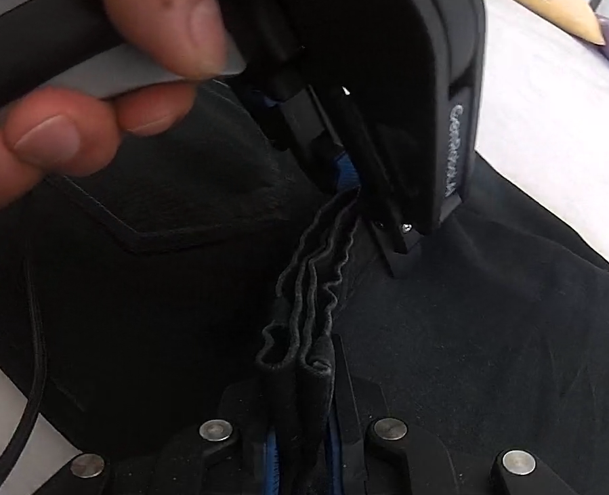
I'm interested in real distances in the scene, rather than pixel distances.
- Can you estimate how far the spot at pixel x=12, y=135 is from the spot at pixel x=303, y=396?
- 2.9 in
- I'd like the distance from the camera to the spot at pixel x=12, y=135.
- 2.4 in
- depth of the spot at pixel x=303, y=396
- 3.0 in
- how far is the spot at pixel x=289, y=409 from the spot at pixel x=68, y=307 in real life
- 4.7 in
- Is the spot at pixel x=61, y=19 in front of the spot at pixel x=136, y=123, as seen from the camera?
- yes
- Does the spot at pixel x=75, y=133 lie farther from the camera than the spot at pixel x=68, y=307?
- no
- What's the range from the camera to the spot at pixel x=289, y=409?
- 3.0 in
